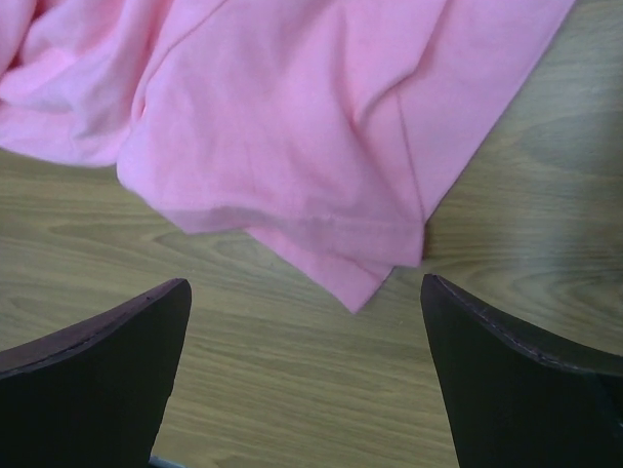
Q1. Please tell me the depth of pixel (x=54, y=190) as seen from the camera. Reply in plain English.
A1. The range from the camera to pixel (x=54, y=190) is 29.0 centimetres.

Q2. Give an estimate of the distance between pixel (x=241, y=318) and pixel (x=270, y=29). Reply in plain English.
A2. distance from pixel (x=241, y=318) to pixel (x=270, y=29) is roughly 16.7 centimetres

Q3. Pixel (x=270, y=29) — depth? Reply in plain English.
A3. The distance between the lens and pixel (x=270, y=29) is 20.1 centimetres.

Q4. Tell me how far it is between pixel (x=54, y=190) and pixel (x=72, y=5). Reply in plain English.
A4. The distance of pixel (x=54, y=190) from pixel (x=72, y=5) is about 12.6 centimetres.

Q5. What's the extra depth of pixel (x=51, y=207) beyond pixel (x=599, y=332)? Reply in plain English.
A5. The difference in camera distance, pixel (x=51, y=207) minus pixel (x=599, y=332), is 11.0 centimetres.

